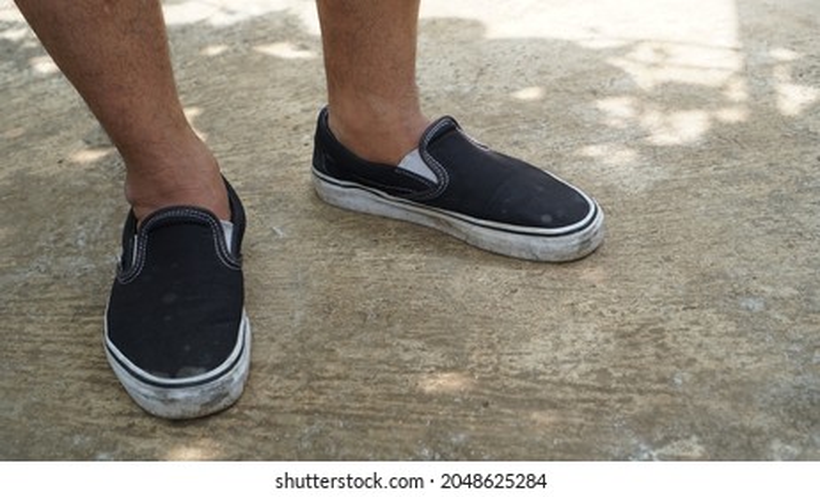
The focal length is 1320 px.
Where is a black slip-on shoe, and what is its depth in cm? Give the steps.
Position in the image: (462, 194)
Edge pixels: (313, 158), (600, 229)
Apparent span = √((600 - 313)² + (229 - 158)²) = 296 px
Real span ≈ 26.9 cm
Distance from the camera = focal length · real span / apparent span = 1320 · 26.9 / 296 = 120.0 cm
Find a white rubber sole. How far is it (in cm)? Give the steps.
Position in the image: (469, 226)
Edge pixels: (316, 190), (597, 247)
Apparent span = √((597 - 316)² + (247 - 190)²) = 287 px
Real span ≈ 25.6 cm
Distance from the camera = focal length · real span / apparent span = 1320 · 25.6 / 287 = 117.7 cm
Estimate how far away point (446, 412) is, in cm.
104.1
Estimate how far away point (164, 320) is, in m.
1.071
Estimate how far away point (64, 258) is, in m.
1.241
